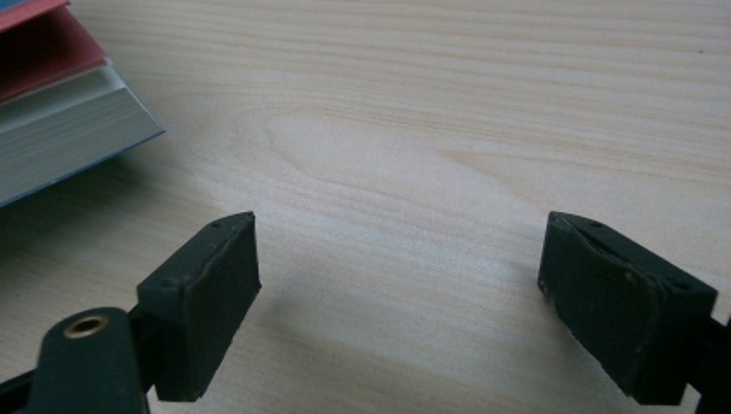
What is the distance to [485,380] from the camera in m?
0.092

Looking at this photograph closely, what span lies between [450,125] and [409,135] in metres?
0.016

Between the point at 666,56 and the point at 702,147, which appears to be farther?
the point at 666,56

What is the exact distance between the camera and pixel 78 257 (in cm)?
12.1

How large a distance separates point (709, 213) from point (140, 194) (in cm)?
18.3

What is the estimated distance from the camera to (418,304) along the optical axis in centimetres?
10.4

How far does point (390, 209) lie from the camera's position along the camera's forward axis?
0.120 metres

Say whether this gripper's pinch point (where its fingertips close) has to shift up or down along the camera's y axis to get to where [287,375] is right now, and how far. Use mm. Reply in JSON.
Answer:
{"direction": "down", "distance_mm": 37}

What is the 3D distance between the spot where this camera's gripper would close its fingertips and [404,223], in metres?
0.006

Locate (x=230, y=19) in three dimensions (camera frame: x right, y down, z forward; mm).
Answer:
(-67, -92, 184)

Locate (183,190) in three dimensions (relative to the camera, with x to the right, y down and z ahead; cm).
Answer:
(-6.4, -0.6, 13.2)

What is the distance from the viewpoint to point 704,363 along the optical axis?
0.059 meters

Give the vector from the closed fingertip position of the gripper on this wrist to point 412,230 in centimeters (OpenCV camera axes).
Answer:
(0.6, 0.1, 0.3)

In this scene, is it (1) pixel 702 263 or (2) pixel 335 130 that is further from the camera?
(2) pixel 335 130

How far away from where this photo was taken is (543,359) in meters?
0.093

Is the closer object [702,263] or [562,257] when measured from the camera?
[562,257]

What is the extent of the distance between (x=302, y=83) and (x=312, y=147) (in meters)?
0.035

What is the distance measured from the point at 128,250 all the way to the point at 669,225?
16.7cm

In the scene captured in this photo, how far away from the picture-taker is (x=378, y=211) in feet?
0.394

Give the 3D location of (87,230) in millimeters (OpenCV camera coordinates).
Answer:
(-95, 8, 127)

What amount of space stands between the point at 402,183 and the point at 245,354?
0.069 m

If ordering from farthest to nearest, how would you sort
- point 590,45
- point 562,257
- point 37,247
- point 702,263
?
1. point 590,45
2. point 37,247
3. point 702,263
4. point 562,257

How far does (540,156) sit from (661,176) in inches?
1.42

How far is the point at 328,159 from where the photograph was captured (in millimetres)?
133

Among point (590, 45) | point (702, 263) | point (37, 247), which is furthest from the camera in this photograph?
point (590, 45)

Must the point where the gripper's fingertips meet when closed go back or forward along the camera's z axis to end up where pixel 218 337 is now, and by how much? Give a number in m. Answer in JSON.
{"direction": "back", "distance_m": 0.043}

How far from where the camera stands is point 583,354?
0.305 ft
